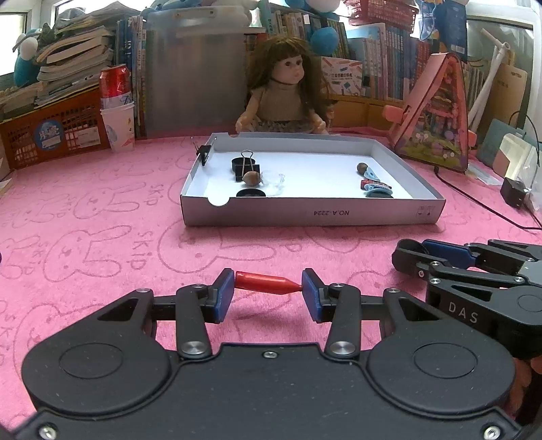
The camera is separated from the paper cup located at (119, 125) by 17 inches.
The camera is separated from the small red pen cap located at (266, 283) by 6 inches.
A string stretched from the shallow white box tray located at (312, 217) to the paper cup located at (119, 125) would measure 17 inches.
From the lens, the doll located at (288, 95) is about 19 inches away.
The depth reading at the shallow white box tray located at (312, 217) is 10 inches.
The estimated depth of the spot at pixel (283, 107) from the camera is 19 inches.
